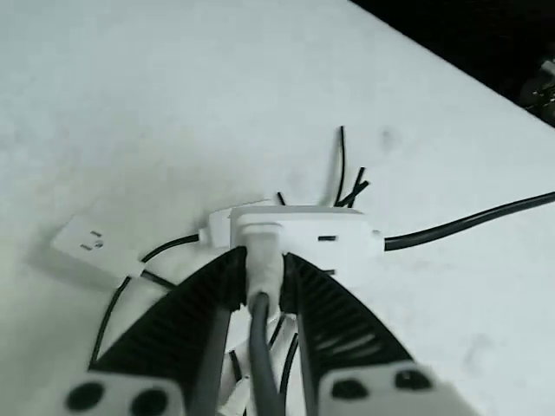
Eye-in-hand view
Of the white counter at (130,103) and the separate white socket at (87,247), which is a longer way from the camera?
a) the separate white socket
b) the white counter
b)
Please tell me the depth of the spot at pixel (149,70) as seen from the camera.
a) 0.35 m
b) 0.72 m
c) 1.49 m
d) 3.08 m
a)
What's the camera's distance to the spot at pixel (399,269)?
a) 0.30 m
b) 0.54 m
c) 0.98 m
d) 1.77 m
a)
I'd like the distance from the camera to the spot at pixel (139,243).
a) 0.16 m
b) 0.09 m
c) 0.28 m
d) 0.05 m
c)
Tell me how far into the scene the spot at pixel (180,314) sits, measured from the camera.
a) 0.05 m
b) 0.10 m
b)
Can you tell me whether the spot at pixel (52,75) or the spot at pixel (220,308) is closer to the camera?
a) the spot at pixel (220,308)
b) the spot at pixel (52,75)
a)
